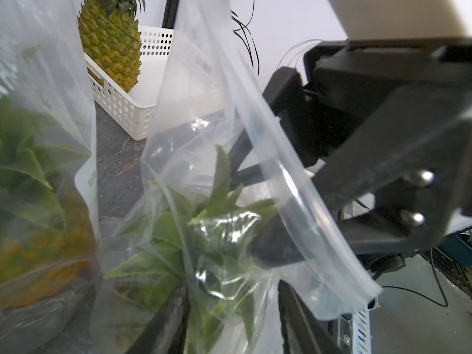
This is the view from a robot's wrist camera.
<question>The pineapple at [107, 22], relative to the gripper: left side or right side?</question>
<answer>left</answer>
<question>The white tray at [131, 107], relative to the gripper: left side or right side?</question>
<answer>left</answer>
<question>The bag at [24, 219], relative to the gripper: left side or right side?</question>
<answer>left</answer>
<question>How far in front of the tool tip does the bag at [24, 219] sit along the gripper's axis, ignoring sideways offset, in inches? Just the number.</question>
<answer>0.7</answer>
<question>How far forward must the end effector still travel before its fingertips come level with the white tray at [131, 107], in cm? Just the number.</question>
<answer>28.0</answer>
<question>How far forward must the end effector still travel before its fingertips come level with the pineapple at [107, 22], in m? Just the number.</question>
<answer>0.349</answer>
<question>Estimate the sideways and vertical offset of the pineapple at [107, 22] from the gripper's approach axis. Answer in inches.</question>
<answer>8.3 to the left, 6.2 up</answer>
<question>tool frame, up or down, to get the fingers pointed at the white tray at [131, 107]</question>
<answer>up</answer>
